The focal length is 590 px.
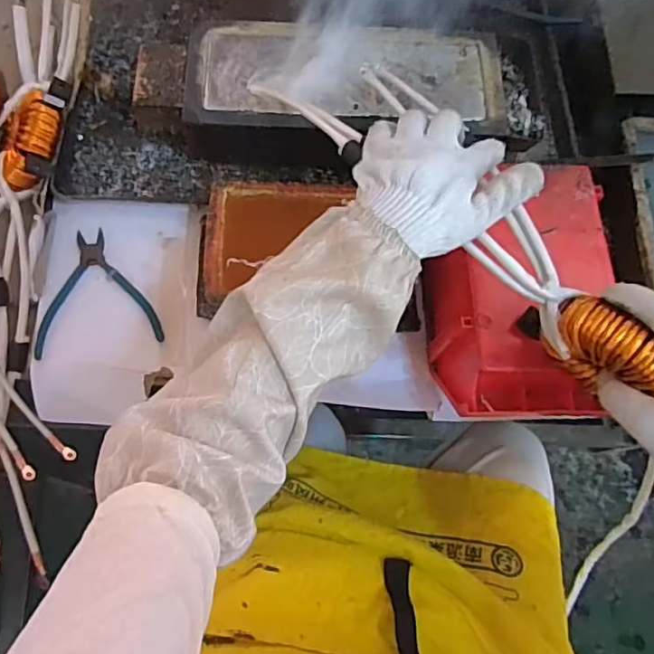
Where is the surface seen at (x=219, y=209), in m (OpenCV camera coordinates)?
(-0.110, -0.118, 0.579)

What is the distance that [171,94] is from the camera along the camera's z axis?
1.994 ft

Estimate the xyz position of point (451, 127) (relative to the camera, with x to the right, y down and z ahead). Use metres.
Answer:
(0.093, -0.153, 0.454)

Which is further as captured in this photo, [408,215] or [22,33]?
[22,33]

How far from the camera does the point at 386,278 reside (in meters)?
0.38

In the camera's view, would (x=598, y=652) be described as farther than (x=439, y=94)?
Yes

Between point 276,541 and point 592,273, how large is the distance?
38.1cm

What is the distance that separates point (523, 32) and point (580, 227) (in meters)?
0.35

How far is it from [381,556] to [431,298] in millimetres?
264

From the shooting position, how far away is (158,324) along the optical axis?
1.962 ft

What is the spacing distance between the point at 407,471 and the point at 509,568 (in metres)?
0.14

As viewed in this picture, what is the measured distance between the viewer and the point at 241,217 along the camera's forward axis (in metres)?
0.60

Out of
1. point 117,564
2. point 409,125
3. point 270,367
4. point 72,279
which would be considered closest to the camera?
point 117,564

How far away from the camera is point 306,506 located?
1.991ft

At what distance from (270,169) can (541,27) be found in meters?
0.41

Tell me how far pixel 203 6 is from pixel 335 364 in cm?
59.4

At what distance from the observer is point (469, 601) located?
1.870 feet

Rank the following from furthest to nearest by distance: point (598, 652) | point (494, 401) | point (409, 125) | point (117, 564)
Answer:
point (598, 652) → point (494, 401) → point (409, 125) → point (117, 564)

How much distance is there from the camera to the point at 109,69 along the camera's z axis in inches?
27.33

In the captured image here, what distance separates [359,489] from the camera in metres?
0.69

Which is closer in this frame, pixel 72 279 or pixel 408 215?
pixel 408 215

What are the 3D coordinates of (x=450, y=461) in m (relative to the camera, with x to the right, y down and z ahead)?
(0.143, 0.159, 0.728)

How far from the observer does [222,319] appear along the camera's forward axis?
15.87 inches
